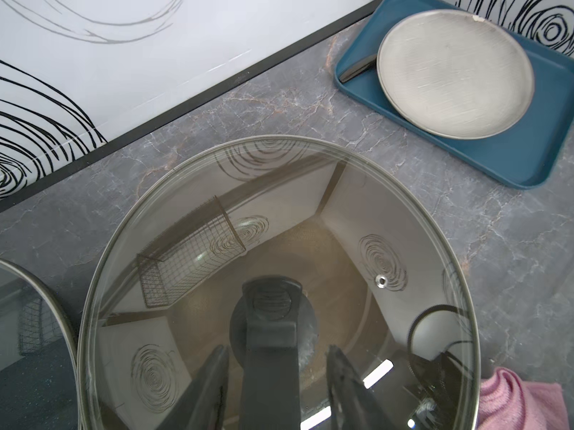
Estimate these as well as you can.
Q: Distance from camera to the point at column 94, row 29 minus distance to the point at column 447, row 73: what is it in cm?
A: -9.8
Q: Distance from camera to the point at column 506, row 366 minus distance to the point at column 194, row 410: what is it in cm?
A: 20.5
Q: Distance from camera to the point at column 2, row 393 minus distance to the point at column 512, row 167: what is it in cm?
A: -7.8
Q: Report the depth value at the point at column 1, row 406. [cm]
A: 24.4
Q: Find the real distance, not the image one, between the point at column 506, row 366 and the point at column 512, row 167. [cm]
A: 22.6
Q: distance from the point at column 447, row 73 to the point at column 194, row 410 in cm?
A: 45.7
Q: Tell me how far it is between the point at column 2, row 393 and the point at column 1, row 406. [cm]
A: 1.2
